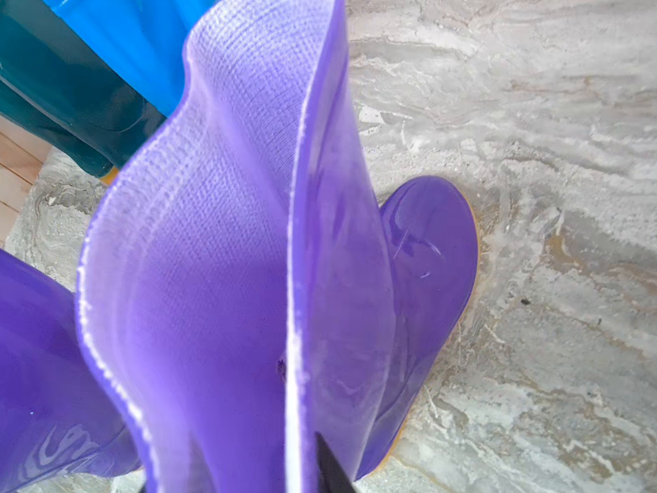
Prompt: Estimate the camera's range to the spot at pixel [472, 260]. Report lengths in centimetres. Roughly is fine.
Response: The z-distance from the camera to the spot at pixel [472, 260] is 33 centimetres.

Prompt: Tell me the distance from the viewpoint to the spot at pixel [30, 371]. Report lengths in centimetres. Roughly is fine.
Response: Along the camera's viewing axis, the spot at pixel [30, 371] is 18 centimetres out.

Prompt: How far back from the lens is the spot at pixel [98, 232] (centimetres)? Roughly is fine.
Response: The camera is separated from the spot at pixel [98, 232] by 7 centimetres.

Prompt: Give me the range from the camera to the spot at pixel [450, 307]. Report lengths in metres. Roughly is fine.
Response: Relative to the camera, the spot at pixel [450, 307] sits at a depth of 0.32 metres.

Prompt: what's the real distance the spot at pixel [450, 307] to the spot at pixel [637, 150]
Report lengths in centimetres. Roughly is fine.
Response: Measured in 3D, the distance from the spot at pixel [450, 307] to the spot at pixel [637, 150] is 18 centimetres.

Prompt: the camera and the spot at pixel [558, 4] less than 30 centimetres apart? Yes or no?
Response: No

